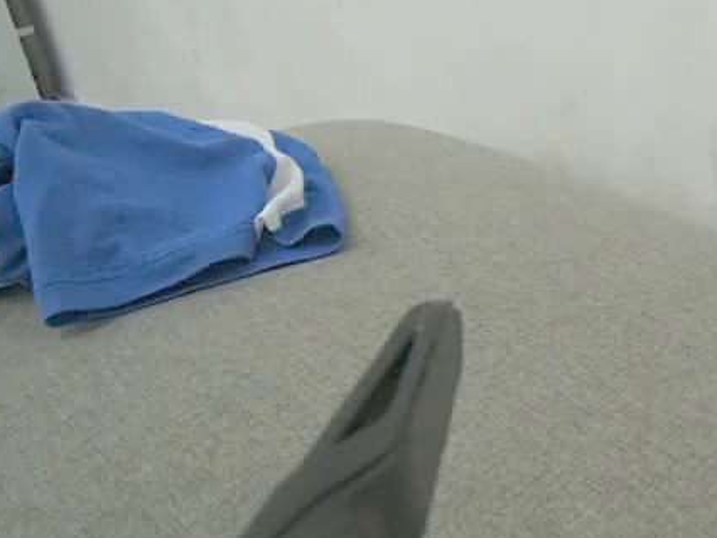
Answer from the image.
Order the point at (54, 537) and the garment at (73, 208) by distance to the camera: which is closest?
The point at (54, 537) is closer.
